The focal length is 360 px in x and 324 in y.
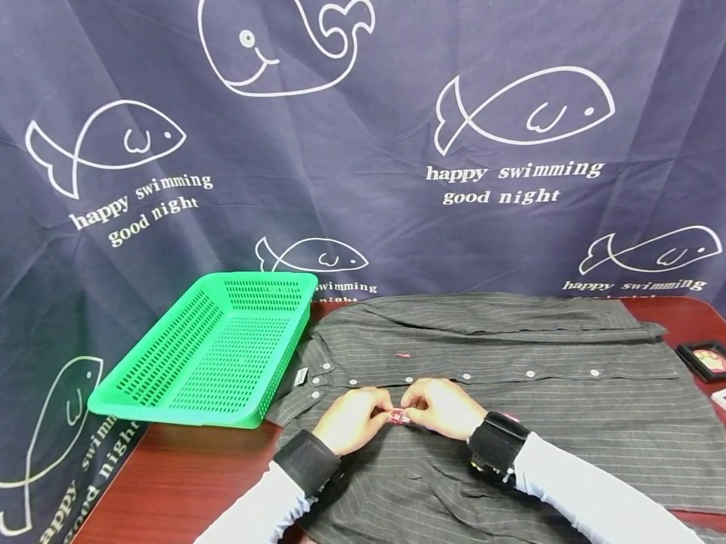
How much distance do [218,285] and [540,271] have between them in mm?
661

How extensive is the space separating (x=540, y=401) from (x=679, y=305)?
0.423 m

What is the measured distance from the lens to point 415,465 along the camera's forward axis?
0.484 metres

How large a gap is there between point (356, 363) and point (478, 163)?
424 millimetres

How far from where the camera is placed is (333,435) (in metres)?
0.440

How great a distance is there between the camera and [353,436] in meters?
0.445

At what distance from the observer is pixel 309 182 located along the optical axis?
59.5 cm

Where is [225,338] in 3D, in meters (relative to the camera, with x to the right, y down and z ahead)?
(-0.282, 0.152, 0.757)

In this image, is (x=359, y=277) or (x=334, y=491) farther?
(x=359, y=277)

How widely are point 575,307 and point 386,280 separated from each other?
0.367 m

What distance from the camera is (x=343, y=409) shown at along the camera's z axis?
468 mm

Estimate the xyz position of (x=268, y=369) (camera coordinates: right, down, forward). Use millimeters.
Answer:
(-140, 163, 546)

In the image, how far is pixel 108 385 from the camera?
1.877 feet

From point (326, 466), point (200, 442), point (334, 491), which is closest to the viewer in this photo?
point (326, 466)

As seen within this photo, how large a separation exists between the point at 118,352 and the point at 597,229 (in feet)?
2.711

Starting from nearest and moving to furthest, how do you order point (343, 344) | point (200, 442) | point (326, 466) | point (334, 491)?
point (326, 466) < point (334, 491) < point (200, 442) < point (343, 344)

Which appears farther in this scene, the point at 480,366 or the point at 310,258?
the point at 310,258

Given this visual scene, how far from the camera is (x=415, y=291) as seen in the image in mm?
763

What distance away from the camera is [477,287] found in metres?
0.711

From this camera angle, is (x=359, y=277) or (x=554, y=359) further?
(x=359, y=277)

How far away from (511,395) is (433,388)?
0.542 feet

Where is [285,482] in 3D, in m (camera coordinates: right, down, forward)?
(-0.086, 0.263, 0.408)

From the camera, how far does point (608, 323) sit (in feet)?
1.983
